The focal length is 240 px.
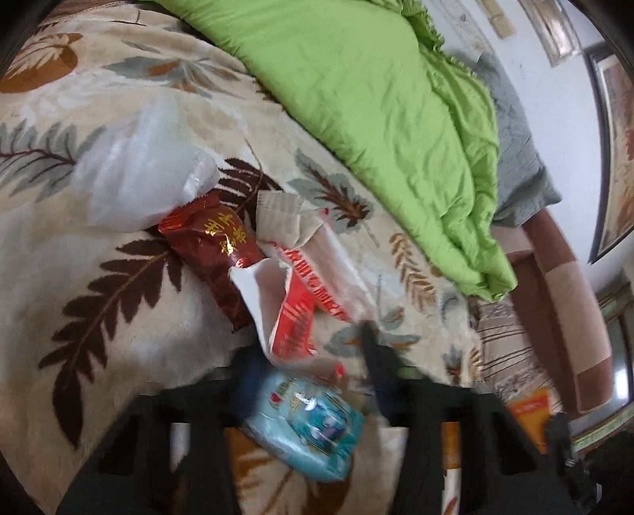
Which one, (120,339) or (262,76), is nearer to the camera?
(120,339)

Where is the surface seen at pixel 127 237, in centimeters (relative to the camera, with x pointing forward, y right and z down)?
(9.7, -9.7, -1.3)

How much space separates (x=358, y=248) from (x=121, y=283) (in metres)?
0.234

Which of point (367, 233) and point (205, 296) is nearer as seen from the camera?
point (205, 296)

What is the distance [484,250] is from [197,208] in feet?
2.302

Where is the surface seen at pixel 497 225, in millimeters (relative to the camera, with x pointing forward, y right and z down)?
(819, 772, -165)

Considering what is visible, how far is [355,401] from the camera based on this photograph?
0.556 feet

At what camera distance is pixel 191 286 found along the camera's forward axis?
0.118m

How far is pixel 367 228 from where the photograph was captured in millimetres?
318

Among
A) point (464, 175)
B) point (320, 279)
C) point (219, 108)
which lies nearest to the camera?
point (320, 279)

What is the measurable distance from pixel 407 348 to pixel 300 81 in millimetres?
386

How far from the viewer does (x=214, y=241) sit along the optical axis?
10.7cm

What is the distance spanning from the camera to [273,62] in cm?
25.3

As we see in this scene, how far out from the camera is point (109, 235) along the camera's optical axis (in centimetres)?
8.9

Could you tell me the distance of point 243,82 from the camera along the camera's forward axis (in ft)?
0.808

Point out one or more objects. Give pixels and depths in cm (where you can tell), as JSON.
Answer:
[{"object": "dark red foil packet", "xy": [214, 254], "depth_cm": 10.8}, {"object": "clear plastic bag", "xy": [135, 174]}, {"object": "leaf-patterned blanket", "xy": [99, 285]}, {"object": "pale blue tissue pack", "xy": [313, 428], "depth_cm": 11.3}, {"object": "torn red-and-white wrapper", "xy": [289, 301], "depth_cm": 10.4}]

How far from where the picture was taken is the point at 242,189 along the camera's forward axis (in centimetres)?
17.5

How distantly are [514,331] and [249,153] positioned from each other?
904 mm
